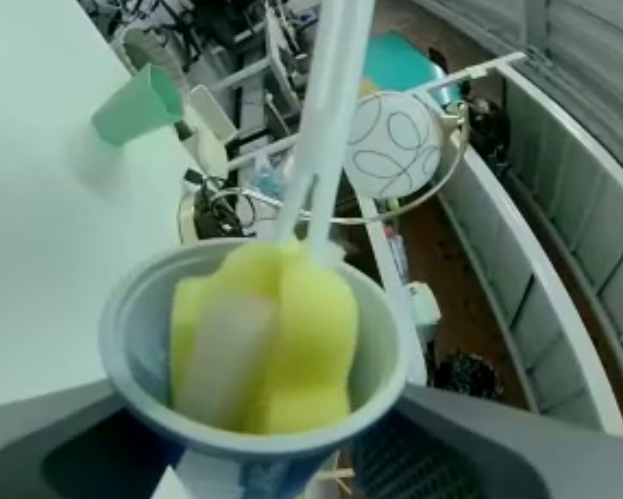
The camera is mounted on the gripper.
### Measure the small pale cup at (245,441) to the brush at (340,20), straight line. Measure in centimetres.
around 7.9 centimetres

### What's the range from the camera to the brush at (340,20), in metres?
around 0.054 metres

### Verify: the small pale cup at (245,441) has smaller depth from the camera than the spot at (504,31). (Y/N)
Y

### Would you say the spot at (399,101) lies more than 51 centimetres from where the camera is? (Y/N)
N

